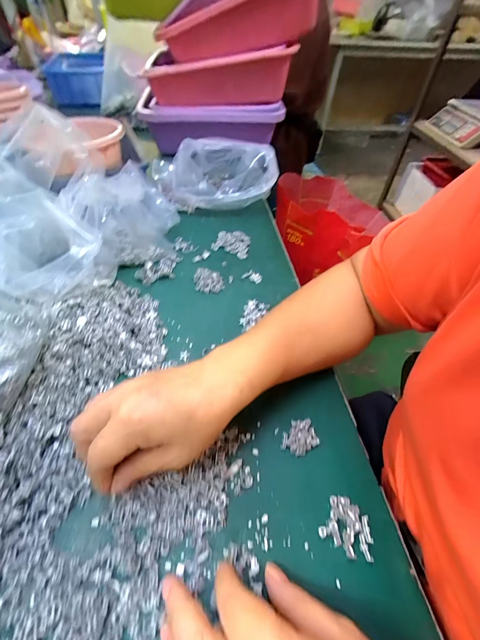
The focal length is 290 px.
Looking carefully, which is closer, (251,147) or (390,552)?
(390,552)

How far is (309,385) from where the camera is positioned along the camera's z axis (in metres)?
0.29

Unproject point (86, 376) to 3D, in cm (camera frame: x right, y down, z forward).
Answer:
(-14.5, 5.4, 27.6)

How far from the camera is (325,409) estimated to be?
0.27 metres

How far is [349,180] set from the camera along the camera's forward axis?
1829mm

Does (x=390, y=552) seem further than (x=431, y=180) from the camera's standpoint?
No

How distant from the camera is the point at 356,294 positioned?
0.26 metres

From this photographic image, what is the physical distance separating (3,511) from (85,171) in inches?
16.38

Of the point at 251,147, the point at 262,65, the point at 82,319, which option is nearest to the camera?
the point at 82,319

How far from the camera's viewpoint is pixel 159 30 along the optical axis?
47.0cm

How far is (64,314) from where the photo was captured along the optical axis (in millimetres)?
302

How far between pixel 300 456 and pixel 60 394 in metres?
0.22

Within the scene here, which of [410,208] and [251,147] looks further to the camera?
[410,208]

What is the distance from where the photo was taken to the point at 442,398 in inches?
7.59

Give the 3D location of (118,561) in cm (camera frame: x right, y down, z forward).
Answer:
(-8.2, 16.3, 19.8)

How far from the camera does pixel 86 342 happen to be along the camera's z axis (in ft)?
0.93

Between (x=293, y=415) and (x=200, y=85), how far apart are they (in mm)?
599

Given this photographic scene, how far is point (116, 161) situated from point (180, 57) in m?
0.25

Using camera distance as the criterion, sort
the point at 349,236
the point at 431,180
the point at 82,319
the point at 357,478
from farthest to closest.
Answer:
the point at 431,180 → the point at 349,236 → the point at 82,319 → the point at 357,478

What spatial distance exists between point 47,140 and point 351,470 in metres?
0.52

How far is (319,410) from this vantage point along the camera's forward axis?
0.27 m

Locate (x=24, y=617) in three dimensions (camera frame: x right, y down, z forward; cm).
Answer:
(-13.2, 18.2, 17.9)

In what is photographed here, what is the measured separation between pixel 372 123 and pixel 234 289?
2028mm
